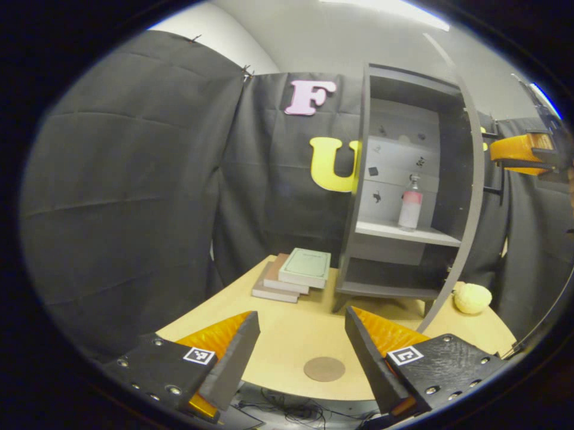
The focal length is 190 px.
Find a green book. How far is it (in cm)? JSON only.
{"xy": [304, 270], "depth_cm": 65.8}
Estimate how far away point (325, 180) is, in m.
0.932
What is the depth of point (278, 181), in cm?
97.3
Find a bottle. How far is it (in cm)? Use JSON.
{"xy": [413, 196], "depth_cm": 51.1}
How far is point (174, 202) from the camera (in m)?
0.743
